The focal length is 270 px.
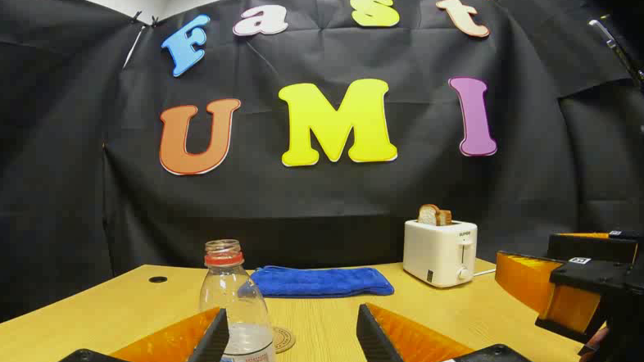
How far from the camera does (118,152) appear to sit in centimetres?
71.7

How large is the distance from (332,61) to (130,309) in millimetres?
916

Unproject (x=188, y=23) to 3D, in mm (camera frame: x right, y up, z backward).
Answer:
(-569, 840, -874)

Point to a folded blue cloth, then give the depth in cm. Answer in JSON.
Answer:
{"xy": [321, 281], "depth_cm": 52.3}

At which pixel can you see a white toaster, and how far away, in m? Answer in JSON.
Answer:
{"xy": [439, 253], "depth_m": 0.480}

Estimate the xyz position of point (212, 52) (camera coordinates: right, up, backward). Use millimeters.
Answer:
(-399, 572, -833)

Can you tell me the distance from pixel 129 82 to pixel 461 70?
1274 mm

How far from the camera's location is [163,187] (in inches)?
27.94

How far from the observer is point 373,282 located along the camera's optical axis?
1.627 feet

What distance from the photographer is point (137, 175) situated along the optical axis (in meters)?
0.711

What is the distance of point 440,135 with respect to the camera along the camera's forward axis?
72.7cm

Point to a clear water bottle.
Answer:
[245,337]

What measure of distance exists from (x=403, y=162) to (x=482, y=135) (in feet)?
1.032

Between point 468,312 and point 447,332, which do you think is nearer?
point 447,332

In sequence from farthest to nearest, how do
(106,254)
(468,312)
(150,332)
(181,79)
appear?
(181,79)
(106,254)
(468,312)
(150,332)

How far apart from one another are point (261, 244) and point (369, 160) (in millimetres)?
395

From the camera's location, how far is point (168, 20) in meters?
0.891

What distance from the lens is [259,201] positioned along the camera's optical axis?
69.2cm

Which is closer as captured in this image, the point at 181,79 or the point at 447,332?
the point at 447,332

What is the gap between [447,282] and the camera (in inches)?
18.06

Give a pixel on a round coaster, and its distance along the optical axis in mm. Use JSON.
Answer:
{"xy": [283, 339], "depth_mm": 305}
